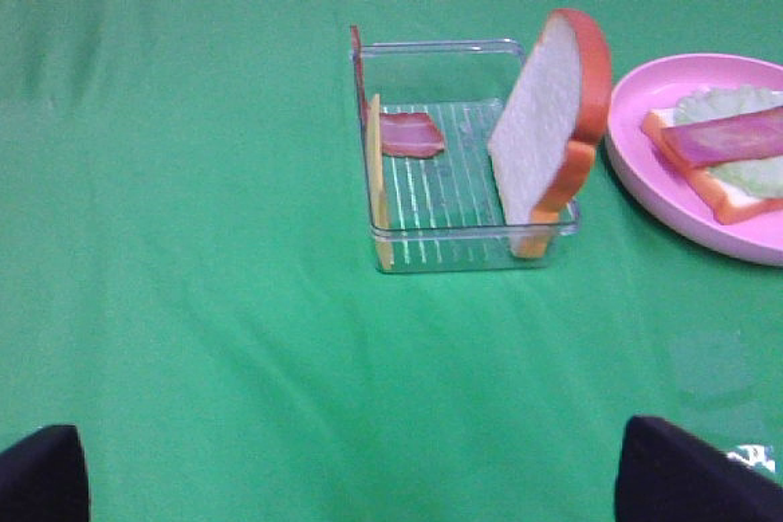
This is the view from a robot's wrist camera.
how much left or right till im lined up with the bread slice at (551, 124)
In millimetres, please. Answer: 126 right
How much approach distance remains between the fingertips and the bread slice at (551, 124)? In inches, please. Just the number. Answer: 12.2
